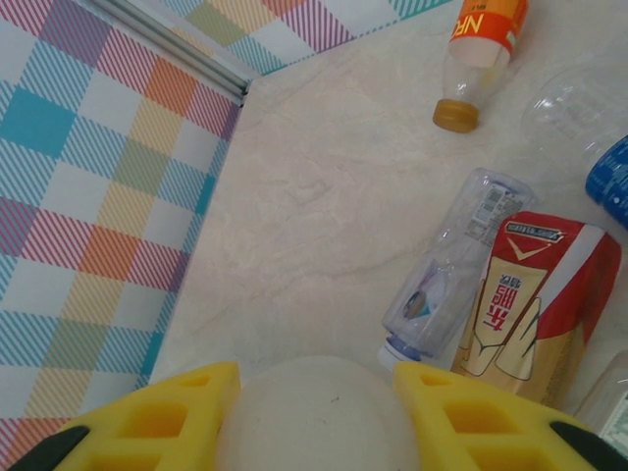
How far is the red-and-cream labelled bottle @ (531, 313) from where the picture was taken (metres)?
0.234
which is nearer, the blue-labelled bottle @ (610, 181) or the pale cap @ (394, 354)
blue-labelled bottle
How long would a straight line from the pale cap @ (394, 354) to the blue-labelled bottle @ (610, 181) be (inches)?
7.7
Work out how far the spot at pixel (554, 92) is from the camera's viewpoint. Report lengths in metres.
0.331
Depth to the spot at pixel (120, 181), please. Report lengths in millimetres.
717
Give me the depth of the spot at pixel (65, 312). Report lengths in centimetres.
67.5
